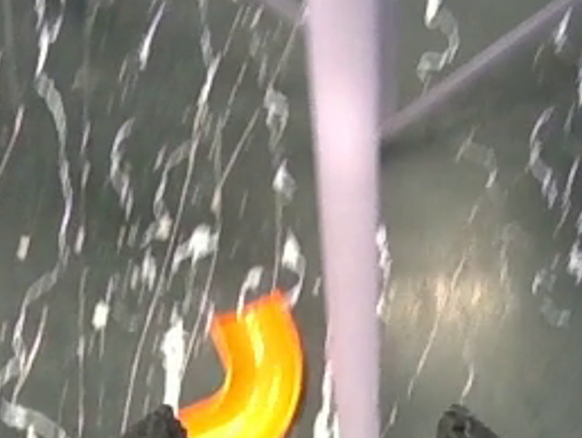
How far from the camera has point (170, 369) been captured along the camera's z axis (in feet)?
1.29

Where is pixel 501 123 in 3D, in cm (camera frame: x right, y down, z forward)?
(9.4, -4.2, 39.8)

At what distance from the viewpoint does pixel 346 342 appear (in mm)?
233

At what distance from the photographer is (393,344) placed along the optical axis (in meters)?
0.39

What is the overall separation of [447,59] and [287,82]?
2.88 inches

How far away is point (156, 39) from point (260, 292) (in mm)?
128

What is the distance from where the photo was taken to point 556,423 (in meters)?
0.37

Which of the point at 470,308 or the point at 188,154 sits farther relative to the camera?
the point at 188,154

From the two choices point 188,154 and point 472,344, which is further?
point 188,154

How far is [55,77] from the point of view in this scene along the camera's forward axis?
0.42 meters

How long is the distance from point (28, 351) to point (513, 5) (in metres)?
0.27

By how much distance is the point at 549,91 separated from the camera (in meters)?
0.40

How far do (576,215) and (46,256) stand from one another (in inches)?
9.42

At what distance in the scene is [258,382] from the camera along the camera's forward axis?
0.37 meters

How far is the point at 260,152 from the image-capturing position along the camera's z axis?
40.7 cm

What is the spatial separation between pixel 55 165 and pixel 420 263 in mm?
174

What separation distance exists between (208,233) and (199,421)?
0.277 ft

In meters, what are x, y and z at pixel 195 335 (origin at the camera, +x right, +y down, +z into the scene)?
(-0.043, 0.052, 0.395)

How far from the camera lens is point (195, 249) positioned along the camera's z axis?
403mm

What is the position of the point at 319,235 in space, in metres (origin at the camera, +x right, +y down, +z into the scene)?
(0.013, 0.008, 0.397)
